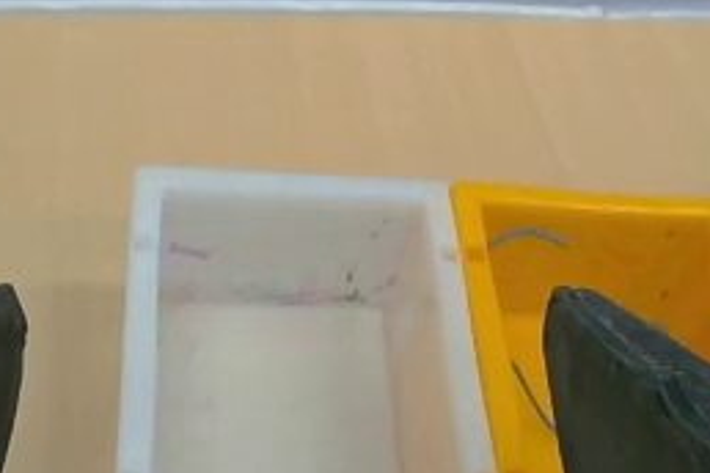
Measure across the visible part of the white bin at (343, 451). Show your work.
True span: about 11.8 cm
Endpoints: (120, 445), (491, 455)
Apparent span = sqrt((491 - 120)^2 + (455 - 445)^2) = 371 px
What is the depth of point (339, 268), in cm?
44.0
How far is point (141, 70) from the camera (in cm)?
53.6
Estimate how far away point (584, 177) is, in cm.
54.1
